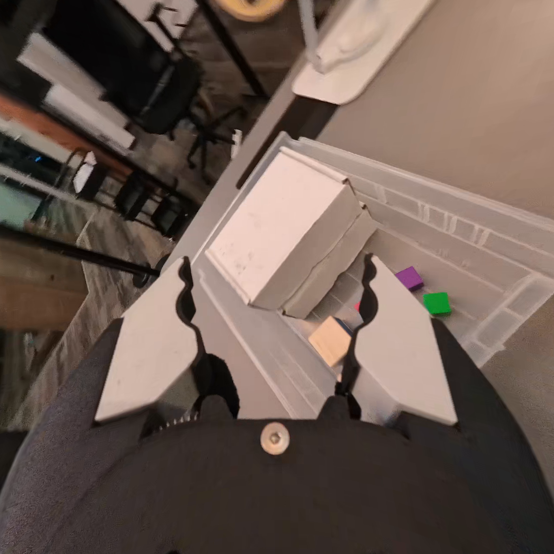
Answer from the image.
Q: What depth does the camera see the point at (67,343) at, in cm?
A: Maybe 265.6 centimeters.
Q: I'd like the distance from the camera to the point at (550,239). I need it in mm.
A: The camera is 141 millimeters from the point at (550,239).
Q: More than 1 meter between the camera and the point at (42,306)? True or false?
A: True.
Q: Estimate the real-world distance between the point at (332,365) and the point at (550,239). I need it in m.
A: My estimate is 0.189 meters.
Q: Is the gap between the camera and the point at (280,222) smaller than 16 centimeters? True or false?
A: False.
